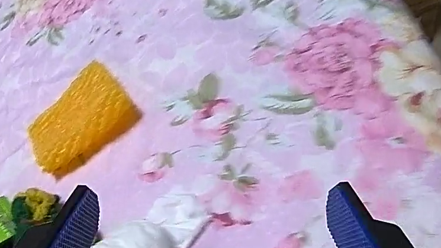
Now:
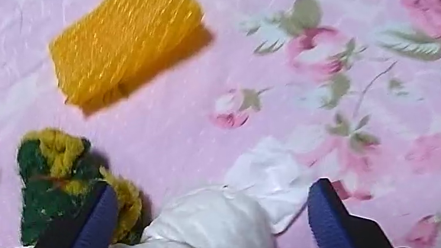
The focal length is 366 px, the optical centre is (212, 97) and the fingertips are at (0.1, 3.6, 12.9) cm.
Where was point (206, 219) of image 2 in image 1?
[127, 238]
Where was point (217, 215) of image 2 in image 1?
[134, 235]
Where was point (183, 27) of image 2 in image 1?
[115, 113]
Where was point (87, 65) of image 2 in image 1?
[54, 143]
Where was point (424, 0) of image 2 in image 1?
[305, 63]
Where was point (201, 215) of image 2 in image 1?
[124, 236]
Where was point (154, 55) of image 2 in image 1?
[98, 134]
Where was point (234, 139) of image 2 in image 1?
[155, 189]
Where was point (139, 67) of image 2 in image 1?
[89, 142]
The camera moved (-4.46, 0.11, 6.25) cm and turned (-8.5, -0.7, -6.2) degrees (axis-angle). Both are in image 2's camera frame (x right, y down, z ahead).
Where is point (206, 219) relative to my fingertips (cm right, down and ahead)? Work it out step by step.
Same point in image 1: (127, 238)
Lens distortion: too large to triangulate
Depth by eye ≈ 11.2 cm
Right of the camera ≈ -0.2 cm
Down from the camera ≈ 3.9 cm
Offset = (right, down, depth) - fingertips = (-0.2, 3.9, 11.2) - (0.1, 3.6, 12.9) = (-0.3, 0.3, -1.7) cm
Between the fingers? yes
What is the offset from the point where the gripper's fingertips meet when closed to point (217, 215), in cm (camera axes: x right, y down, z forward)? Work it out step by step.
Same point in image 1: (134, 235)
Lens distortion: too large to triangulate
Depth by eye ≈ 11.3 cm
Right of the camera ≈ 0.2 cm
Down from the camera ≈ 3.8 cm
Offset = (right, down, depth) - fingertips = (0.2, 3.8, 11.3) - (0.1, 3.6, 12.9) = (0.1, 0.2, -1.6) cm
Between the fingers? yes
